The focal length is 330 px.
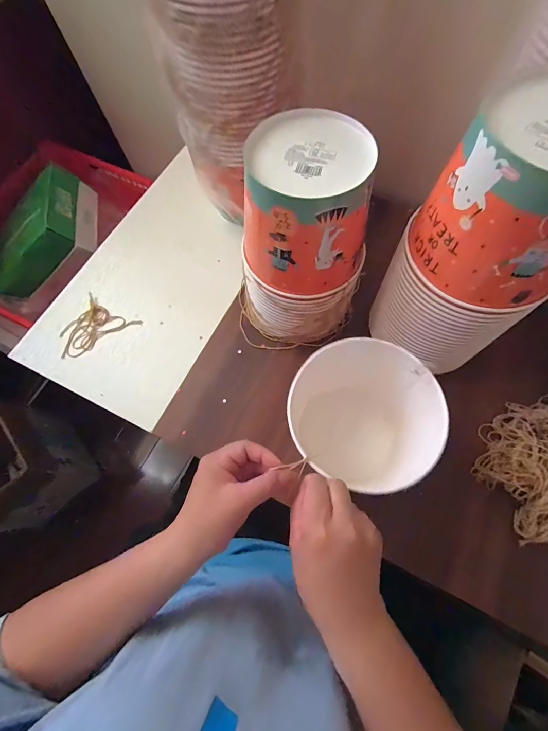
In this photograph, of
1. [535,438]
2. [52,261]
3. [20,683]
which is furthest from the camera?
[52,261]

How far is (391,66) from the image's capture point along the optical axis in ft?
1.764

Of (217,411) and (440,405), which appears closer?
(440,405)

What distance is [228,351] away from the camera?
1.703 ft

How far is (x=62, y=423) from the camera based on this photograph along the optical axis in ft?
3.503

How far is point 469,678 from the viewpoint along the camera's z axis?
1.276 ft

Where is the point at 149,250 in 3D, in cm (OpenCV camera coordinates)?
(-22.7, -21.0, 60.0)

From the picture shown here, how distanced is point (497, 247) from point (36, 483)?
1091 mm

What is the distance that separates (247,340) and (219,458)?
24.8 cm

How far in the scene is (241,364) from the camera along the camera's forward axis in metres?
0.512

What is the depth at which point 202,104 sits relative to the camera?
16.34 inches

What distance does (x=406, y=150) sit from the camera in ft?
1.907

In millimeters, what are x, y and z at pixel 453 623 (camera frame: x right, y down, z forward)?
(219, 316, 403)

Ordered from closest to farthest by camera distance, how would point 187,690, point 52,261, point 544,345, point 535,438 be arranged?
point 187,690, point 535,438, point 544,345, point 52,261

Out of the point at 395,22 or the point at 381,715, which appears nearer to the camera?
the point at 381,715

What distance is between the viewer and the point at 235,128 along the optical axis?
0.436m

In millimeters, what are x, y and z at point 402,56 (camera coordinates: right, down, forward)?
(205, -496, 529)

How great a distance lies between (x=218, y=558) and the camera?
42.0cm

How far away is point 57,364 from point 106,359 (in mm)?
77

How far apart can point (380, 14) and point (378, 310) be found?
18.30 inches

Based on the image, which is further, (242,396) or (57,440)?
(57,440)

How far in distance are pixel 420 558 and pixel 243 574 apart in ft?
0.761

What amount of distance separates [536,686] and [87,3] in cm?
157.8
